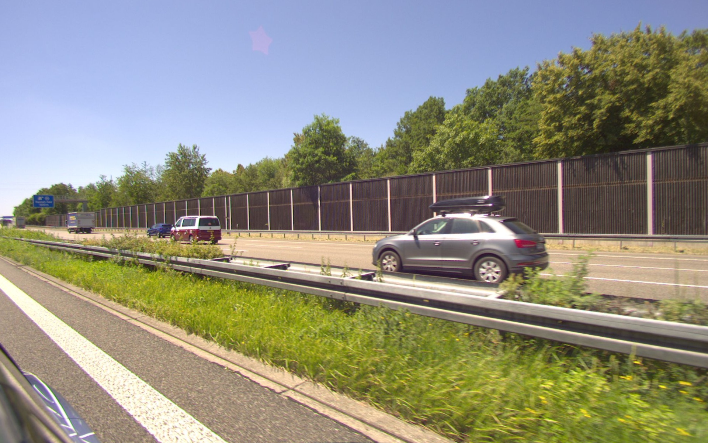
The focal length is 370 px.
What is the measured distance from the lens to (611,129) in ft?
66.0

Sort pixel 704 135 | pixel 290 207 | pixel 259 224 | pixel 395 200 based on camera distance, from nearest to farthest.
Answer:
1. pixel 704 135
2. pixel 395 200
3. pixel 290 207
4. pixel 259 224

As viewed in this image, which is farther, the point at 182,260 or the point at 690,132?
the point at 690,132

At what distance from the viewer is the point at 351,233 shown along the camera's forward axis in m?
28.8

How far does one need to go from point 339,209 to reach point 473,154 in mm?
12096

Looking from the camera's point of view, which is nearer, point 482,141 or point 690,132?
point 690,132

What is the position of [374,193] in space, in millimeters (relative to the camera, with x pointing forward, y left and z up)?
(29848, -2126, 2099)

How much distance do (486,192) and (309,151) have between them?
57.3 feet

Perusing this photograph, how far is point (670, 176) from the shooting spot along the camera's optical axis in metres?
17.9

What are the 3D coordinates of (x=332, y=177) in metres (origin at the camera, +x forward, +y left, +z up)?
(37.59, 1.60, 4.28)

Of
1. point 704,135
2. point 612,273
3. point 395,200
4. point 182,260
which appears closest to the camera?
point 612,273

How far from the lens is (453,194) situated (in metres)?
25.5

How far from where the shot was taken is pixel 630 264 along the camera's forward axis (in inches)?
245

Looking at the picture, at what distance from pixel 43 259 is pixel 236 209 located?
1159 inches

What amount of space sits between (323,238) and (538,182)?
18.6 metres

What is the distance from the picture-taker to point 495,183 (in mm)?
23478

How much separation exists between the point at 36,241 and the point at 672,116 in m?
32.6

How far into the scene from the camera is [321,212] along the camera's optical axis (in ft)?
112

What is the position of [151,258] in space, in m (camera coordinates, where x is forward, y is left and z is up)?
(9.30, 4.99, -0.95)

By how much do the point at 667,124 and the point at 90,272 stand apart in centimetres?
2751

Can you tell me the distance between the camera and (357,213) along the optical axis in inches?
1229

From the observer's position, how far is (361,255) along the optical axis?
55.4 ft

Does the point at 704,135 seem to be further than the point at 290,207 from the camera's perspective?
No
